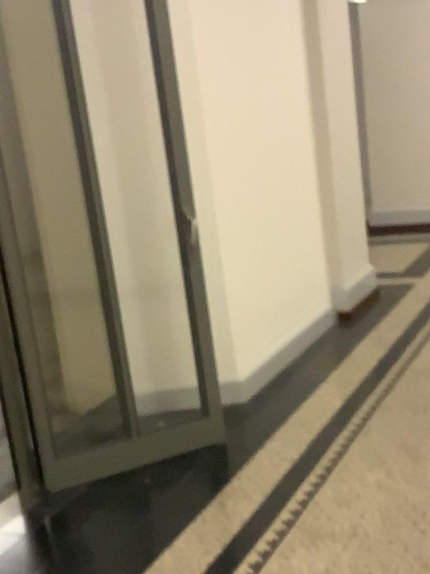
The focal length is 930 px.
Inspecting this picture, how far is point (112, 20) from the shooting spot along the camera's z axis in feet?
14.1

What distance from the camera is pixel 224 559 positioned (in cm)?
306

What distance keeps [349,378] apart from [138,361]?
1.06m

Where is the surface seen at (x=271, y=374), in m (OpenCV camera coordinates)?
(0.30, 0.46, 4.90)

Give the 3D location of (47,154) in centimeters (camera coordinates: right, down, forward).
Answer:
(-80, -63, 448)

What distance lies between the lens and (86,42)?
432cm

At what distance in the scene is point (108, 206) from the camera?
452cm

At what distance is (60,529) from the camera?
345cm

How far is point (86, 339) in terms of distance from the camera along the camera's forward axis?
4589 mm

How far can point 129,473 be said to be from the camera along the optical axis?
3.90m

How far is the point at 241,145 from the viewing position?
15.9 feet

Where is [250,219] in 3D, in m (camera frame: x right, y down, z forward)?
(0.19, -0.36, 4.91)

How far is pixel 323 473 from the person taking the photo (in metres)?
3.64

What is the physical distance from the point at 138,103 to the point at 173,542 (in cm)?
212
